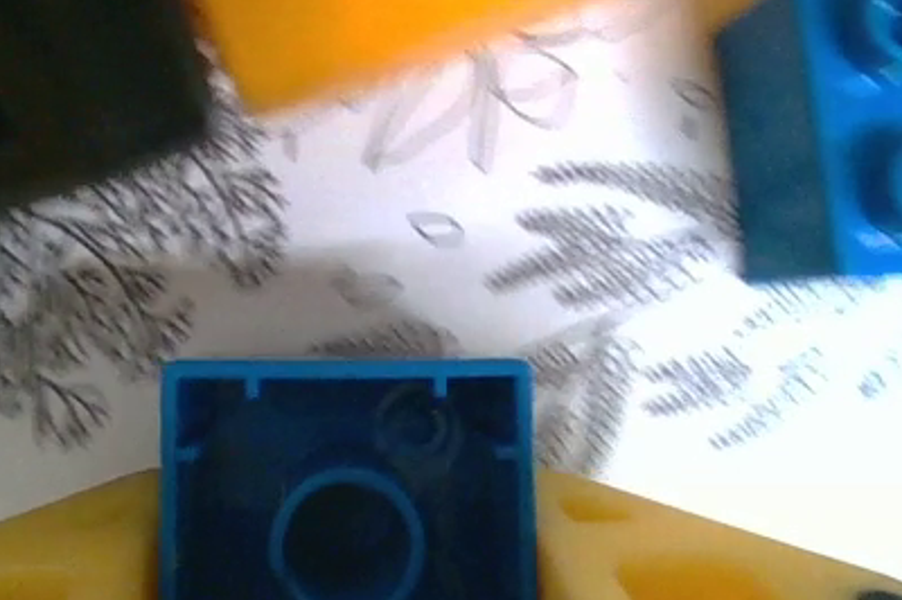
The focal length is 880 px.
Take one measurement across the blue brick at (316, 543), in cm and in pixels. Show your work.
Actual size ≈ 3.2 cm
Endpoints: (161, 543), (535, 543)
Size in pixels = 535 − 161 = 374 px
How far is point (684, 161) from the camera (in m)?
0.102
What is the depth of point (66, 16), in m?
0.061
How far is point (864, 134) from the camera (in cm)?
8.3
